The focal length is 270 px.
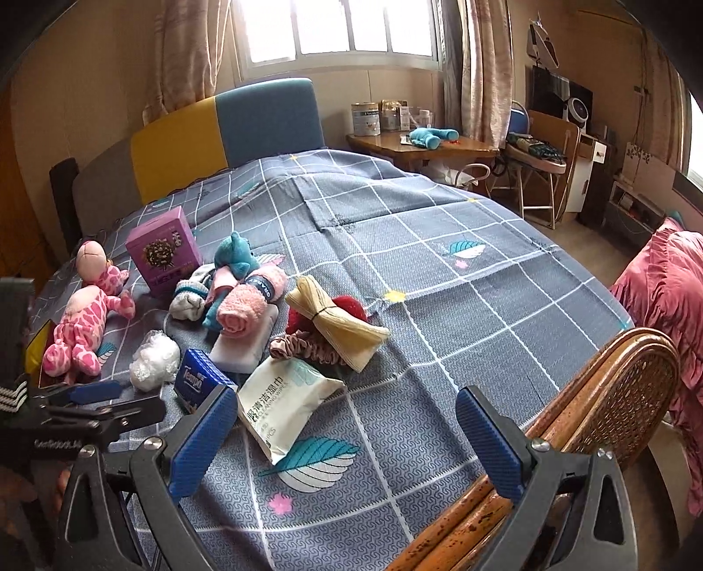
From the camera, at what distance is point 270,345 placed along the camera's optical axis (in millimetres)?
239

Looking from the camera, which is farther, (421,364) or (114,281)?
(114,281)

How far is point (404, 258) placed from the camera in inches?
15.31

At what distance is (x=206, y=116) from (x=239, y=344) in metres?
0.938

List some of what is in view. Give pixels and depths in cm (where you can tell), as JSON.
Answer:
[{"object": "purple box", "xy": [163, 255], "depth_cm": 34.4}, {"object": "blue plush", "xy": [237, 257], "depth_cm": 34.7}, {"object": "white plastic-wrapped wad", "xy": [154, 360], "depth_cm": 24.5}, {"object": "wicker chair", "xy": [614, 395]}, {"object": "scrunchie", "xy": [303, 347], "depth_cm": 24.8}, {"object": "checked bed cover", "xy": [440, 272], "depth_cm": 36.0}]

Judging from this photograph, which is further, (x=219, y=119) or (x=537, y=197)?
(x=537, y=197)

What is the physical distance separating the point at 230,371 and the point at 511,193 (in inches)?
73.61

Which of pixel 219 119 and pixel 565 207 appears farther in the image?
pixel 565 207

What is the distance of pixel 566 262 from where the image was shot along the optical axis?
0.351 meters

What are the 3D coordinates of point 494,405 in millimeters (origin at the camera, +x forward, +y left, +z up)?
(212, -139, -92)

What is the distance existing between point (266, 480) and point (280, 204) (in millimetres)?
511

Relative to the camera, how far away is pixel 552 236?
1315 millimetres

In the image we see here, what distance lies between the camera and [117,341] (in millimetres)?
311

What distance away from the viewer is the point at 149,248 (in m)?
0.324

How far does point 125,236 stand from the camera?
58.5 centimetres

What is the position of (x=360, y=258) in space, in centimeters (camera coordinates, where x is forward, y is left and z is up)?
(39.0, -2.3, 7.2)

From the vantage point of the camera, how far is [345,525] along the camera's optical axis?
0.506ft

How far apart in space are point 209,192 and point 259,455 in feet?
2.447
